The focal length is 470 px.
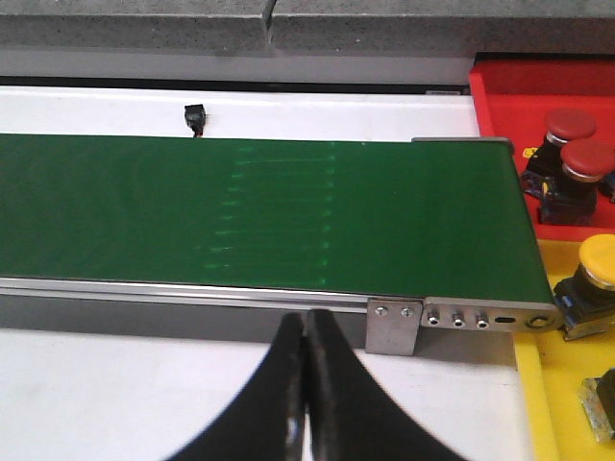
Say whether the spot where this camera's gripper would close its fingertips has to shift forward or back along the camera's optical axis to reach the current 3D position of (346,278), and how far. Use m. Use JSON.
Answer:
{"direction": "forward", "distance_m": 0.180}

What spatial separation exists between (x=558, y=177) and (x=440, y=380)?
0.181 m

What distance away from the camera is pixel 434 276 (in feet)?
0.964

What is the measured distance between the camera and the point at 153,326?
0.346 m

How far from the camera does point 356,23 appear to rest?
1.576 feet

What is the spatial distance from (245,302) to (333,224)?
81mm

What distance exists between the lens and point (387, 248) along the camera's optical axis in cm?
31.1

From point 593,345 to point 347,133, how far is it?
297 mm

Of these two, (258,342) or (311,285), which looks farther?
(258,342)

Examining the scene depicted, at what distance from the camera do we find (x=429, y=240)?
31.3cm

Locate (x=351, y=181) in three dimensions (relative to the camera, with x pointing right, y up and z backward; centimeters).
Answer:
(3.0, 2.9, -35.5)

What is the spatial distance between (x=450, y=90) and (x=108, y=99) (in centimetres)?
40.3

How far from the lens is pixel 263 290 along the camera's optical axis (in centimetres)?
29.6

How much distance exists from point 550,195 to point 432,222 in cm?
11.5

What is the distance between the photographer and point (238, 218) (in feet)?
1.103

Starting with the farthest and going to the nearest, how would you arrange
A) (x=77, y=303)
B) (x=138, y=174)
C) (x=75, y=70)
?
(x=75, y=70) → (x=138, y=174) → (x=77, y=303)

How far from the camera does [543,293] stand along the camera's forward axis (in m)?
0.280

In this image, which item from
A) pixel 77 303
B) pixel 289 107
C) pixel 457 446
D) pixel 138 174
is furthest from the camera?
pixel 289 107

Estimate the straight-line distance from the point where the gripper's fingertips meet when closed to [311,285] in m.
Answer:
0.178

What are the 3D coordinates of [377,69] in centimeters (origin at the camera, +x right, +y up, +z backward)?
(7.5, 17.1, -53.6)

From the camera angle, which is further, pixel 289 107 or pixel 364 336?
pixel 289 107

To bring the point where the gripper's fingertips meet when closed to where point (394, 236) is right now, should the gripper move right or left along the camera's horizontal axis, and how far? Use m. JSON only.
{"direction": "right", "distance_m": 0.056}

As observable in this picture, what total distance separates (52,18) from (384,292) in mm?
483

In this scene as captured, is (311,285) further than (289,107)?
No

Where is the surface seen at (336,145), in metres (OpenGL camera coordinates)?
(0.021, 0.061, -0.383)

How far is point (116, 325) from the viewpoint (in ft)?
1.131

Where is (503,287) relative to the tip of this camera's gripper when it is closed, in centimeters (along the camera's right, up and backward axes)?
(11.5, -0.9, -16.8)
